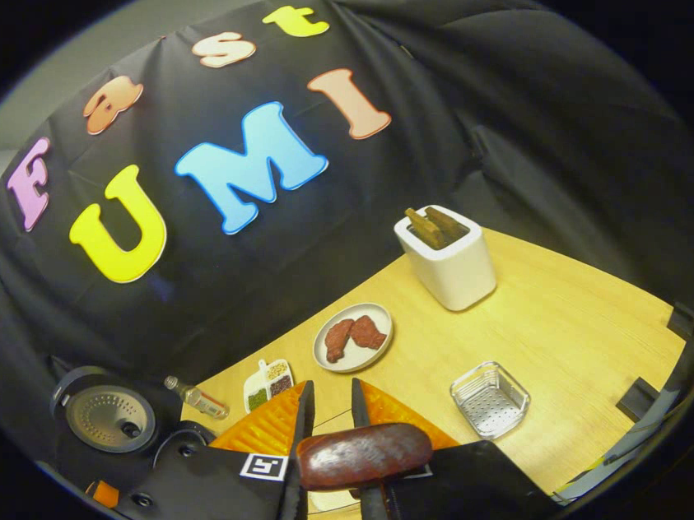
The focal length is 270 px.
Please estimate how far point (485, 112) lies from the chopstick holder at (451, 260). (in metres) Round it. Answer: 0.69 meters.
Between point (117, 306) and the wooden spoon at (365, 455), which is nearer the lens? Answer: The wooden spoon at (365, 455).
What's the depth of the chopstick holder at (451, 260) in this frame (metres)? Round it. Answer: 0.43 meters.
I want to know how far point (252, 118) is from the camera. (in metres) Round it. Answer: 0.62 meters.
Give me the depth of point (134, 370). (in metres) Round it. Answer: 0.64 meters.
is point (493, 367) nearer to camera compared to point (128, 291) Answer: Yes.
